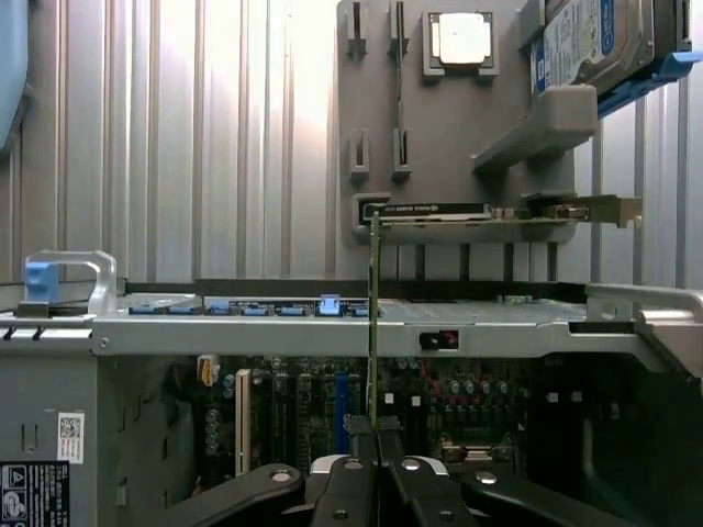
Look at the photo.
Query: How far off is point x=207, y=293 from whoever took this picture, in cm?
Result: It's 36.5 centimeters away.
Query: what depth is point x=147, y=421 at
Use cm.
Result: Approximately 27.8 centimeters.
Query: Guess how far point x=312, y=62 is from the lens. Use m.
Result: Somewhere near 0.383 meters.
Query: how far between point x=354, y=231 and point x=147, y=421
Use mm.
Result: ~212 millimeters
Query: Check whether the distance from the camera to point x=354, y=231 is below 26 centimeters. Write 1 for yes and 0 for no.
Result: 0
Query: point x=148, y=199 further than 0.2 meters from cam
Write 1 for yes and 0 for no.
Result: 1
